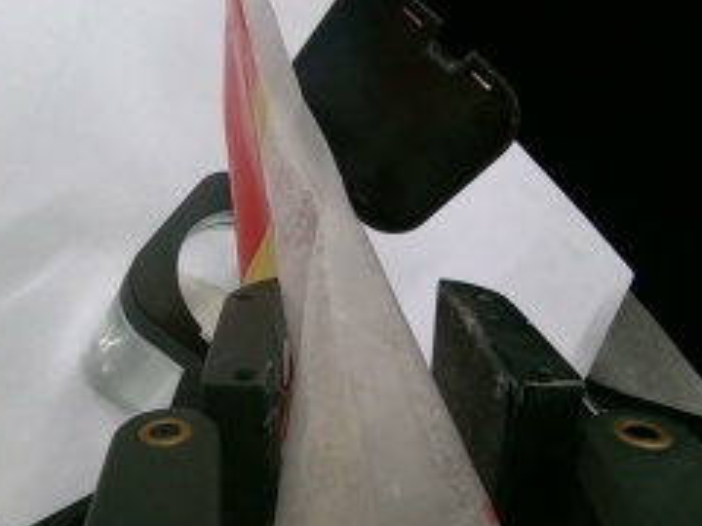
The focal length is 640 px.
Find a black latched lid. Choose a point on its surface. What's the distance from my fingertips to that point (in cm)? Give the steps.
Where the fingertips would meet: pixel (355, 335), depth: about 11.2 cm
Black latched lid: pixel (413, 109), depth: about 20.9 cm
Forward = object depth - fingertip depth = 20.9 - 11.2 = 9.7 cm
Right of the fingertips: about 2.8 cm
Down from the fingertips: about -7.3 cm
Distance = sqrt(forward^2 + right^2 + down^2) = sqrt(9.7^2 + 2.8^2 + (-7.3)^2) = 12.5 cm
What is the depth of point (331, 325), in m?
0.093
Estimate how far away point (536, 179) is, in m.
0.463
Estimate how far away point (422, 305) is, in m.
0.367
